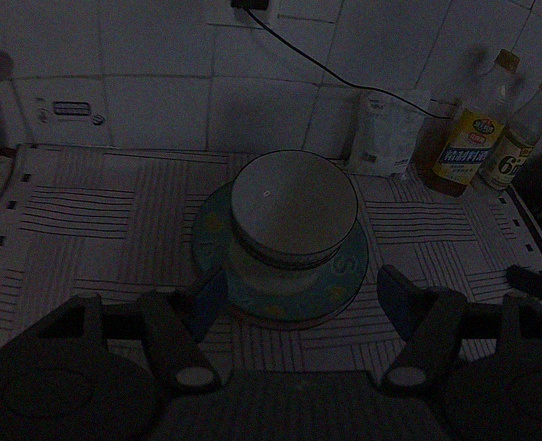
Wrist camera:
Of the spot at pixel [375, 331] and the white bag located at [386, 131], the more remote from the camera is the white bag located at [386, 131].
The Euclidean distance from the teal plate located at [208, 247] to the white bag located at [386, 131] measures 12.0 inches.
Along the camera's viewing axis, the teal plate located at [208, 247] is 15.5 inches out.
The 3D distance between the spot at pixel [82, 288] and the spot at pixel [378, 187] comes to 17.6 inches.
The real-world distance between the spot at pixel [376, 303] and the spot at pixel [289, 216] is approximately 6.4 inches.
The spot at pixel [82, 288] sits 14.3 inches from the camera.
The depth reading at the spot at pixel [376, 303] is 16.5 inches.
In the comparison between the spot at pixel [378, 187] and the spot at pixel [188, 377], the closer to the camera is the spot at pixel [188, 377].
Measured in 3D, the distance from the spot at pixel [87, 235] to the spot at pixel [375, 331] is 14.3 inches.
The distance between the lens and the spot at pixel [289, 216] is 14.1 inches.
